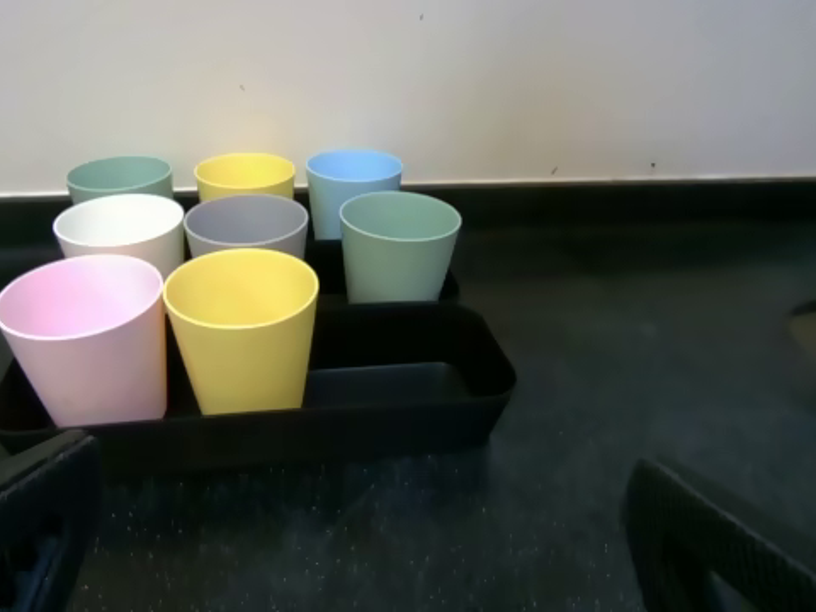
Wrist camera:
Only counting the approach direction, the tray at (243, 432) is forward of the fingertip plane by 144mm.
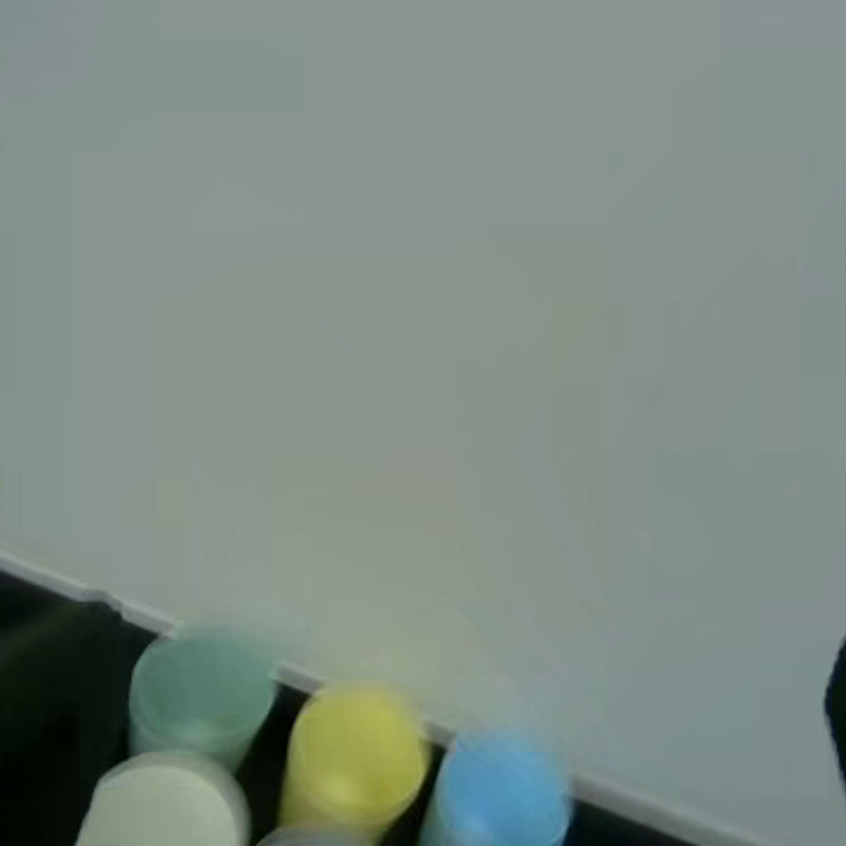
Only counting the approach direction, the blue cup at (499, 788) is forward of the fingertip plane by 231mm.
